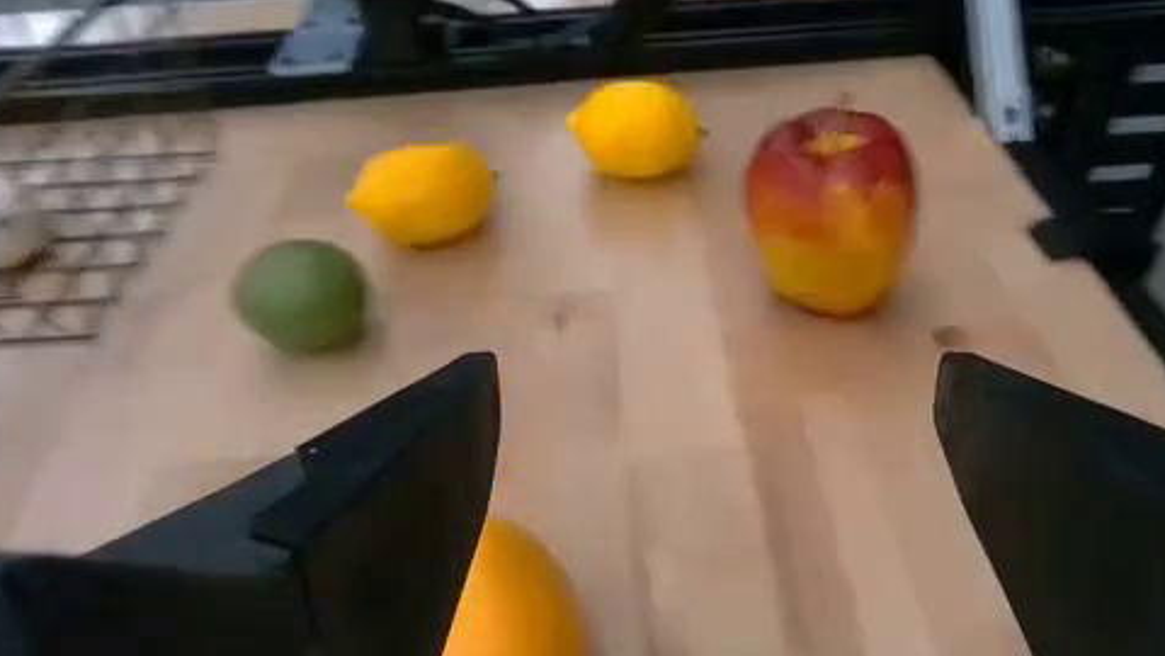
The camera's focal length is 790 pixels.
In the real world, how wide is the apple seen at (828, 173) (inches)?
about 2.7in

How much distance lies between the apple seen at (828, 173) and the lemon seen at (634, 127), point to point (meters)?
about 0.135m

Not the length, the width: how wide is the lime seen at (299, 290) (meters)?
about 0.056m

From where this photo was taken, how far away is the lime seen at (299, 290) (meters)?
about 0.335m

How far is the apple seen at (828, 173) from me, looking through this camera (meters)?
about 0.314m

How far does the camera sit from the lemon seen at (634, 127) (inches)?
about 16.4in

